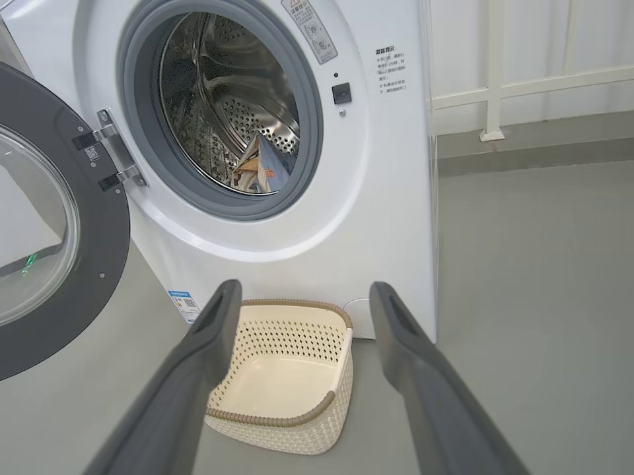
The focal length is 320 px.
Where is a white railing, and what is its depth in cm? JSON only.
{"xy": [488, 94], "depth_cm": 79.2}
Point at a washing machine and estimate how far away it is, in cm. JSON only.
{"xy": [47, 165], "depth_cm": 43.3}
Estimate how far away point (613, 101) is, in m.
0.833
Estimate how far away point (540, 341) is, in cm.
48.7
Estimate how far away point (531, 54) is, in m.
0.802
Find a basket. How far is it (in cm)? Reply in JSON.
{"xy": [279, 398], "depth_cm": 54.1}
